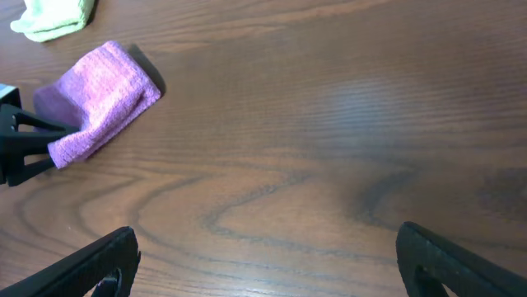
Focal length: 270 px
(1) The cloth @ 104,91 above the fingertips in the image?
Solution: yes
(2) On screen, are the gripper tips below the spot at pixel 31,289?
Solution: no
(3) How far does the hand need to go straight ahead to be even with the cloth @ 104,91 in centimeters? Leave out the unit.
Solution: 26.3
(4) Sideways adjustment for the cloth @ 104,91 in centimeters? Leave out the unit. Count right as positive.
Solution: -20.0
